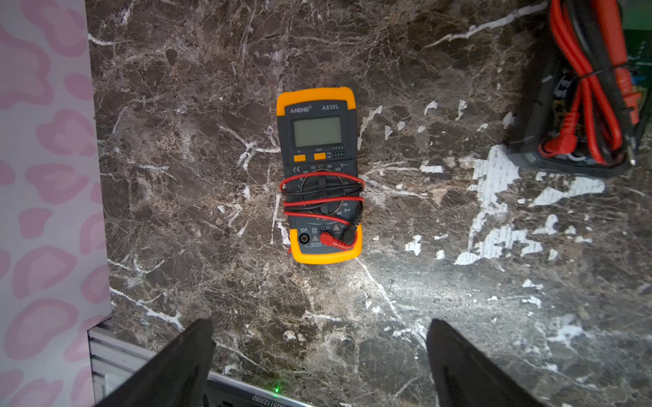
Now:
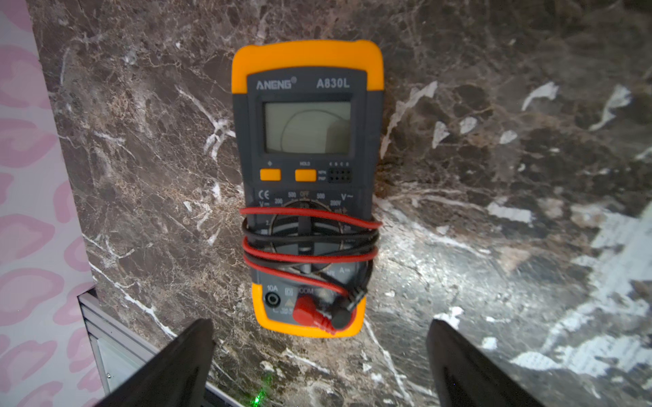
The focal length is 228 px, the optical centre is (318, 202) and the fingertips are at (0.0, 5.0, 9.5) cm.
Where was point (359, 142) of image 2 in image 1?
[347, 135]
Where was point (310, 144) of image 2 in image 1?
[320, 139]
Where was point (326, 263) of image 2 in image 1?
[336, 203]
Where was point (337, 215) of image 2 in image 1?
[339, 173]
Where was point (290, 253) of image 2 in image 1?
[315, 201]
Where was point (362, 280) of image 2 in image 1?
[358, 214]
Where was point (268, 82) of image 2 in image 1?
[296, 109]
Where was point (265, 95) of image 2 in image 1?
[295, 115]
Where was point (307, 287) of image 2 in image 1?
[325, 225]
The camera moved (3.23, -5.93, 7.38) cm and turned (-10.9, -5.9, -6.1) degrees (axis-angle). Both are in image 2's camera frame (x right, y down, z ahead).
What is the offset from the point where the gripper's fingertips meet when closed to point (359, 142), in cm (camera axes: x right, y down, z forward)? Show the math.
Same point in image 1: (347, 135)
Lens distortion: small
Without the rotation = (347, 135) rotated by (10.9, 5.9, 6.1) degrees = (385, 88)
Disparity in y = 88 - 142 = -54 px
Pixels from centre = 88 - 202 = -114 px
Depth = (focal length · move down - pixels from centre · move ahead) / disparity = (228 · (-5.93) - (-114) · 7.38) / (-54) = (-1352.04 - (-841.32)) / (-54) = -510.72 / (-54) = 9.5 cm
Right of the camera = (x - centre x) · depth / focal length = (359 - 318) · 9.5 / 228 = 1.7 cm
Down from the camera = (y - centre y) · depth / focal length = (142 - 202) · 9.5 / 228 = -2.5 cm
From the fingertips = (right, down, depth) - fingertips = (1.7, -2.5, 9.5) - (0.0, 5.0, 9.5) = (1.7, -7.5, 0.0) cm
Would closing now pinch that exact spot? no
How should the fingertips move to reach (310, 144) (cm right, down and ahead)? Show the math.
Same point in image 1: (320, 139)
Lens distortion: small, but non-square pixels can throw off triangulation
Depth by eye ≈ 10.6 cm
Right of the camera = (x - centre x) · depth / focal length = (310 - 318) · 10.6 / 228 = -0.4 cm
Down from the camera = (y - centre y) · depth / focal length = (144 - 202) · 10.6 / 228 = -2.7 cm
From the fingertips = (right, down, depth) - fingertips = (-0.4, -2.7, 10.6) - (0.0, 5.0, 9.5) = (-0.4, -7.7, 1.1) cm
Would closing now pinch that exact spot? no
